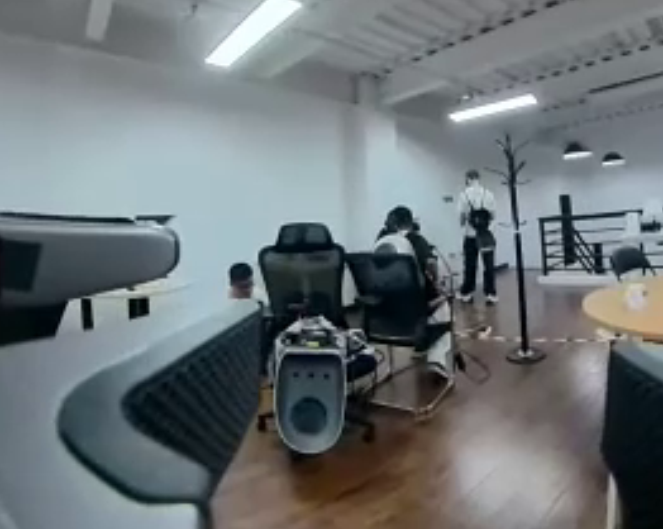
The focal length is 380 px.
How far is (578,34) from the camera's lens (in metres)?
2.31

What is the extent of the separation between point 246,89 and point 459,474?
3.65 metres

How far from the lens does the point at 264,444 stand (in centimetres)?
208.1

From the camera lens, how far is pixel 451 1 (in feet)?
8.23

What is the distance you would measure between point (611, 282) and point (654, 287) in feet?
11.93

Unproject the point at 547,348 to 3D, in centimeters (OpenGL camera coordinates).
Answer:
(163.8, -74.8, -280.8)

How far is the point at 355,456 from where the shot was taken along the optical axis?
74.83 inches

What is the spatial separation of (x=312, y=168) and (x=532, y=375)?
306.8 cm

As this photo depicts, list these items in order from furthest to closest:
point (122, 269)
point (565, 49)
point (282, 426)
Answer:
point (565, 49), point (282, 426), point (122, 269)

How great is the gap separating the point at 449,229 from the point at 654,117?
137.01 inches

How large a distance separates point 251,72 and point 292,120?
0.69 m

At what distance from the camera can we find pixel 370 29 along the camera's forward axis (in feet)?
10.16

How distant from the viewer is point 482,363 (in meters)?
2.79

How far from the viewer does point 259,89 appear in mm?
3760

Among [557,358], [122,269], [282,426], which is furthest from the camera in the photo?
[557,358]

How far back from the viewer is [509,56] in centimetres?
289.4

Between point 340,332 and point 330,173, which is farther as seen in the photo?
point 330,173

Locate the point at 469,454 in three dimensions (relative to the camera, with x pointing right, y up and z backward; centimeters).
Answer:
(59.2, -92.2, -175.7)

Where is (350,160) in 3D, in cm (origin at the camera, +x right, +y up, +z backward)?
(20.8, 124.5, -458.6)

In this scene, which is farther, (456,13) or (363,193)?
(363,193)

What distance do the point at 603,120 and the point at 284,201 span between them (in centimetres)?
463.9

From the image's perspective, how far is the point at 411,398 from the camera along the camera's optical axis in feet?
8.00

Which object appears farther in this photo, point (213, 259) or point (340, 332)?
point (213, 259)
